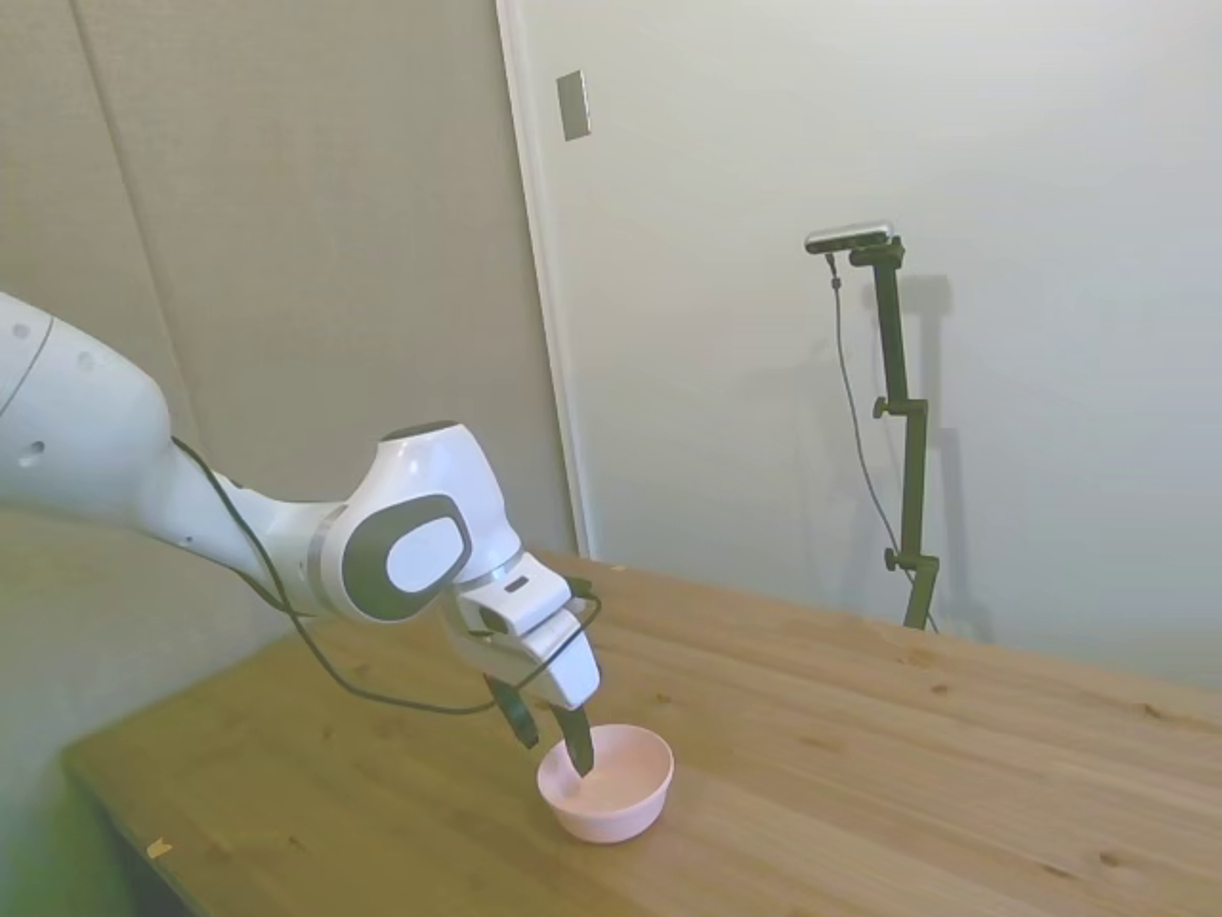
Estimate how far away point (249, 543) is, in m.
0.589
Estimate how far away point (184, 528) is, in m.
0.546
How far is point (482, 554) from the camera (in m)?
0.627
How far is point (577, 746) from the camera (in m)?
0.675
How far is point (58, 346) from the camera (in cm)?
40.0
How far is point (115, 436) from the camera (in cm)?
41.4
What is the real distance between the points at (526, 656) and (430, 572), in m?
0.132
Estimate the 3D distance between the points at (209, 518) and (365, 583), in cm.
13.5
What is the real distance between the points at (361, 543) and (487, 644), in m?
0.200
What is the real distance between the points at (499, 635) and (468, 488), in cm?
12.8
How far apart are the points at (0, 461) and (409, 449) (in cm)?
26.1
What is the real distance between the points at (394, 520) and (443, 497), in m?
0.050
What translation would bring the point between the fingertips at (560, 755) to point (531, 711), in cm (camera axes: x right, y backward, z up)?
-3.1, -2.6, 3.4
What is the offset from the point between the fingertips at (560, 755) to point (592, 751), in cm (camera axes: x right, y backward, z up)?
3.3, 3.8, 1.9
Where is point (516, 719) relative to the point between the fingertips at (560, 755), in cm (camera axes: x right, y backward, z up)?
-4.5, -1.5, 3.0
